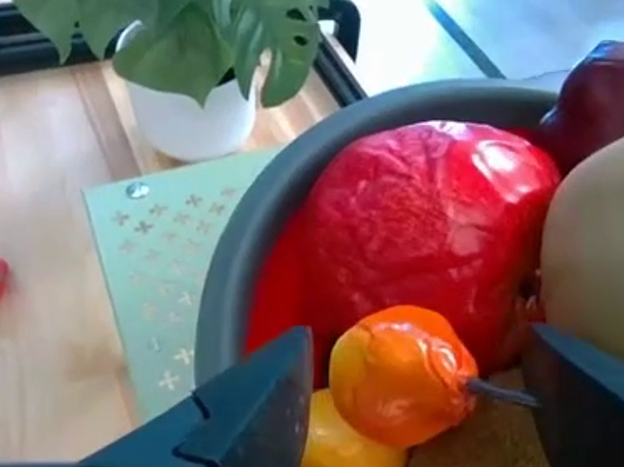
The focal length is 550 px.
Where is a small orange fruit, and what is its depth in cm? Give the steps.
Position in the image: (402, 362)
Opposite edges: (339, 409), (461, 343)
Apparent span = sqrt((461 - 339)**2 + (409 - 343)**2) = 139 px
Real span ~ 3.1 cm
Distance from the camera = focal length * real span / apparent span = 550 * 3.1 / 139 = 12.3 cm
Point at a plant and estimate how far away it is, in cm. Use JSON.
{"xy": [221, 14], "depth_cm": 27.3}
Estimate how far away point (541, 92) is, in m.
0.203
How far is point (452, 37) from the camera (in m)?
2.122
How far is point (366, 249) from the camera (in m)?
0.137
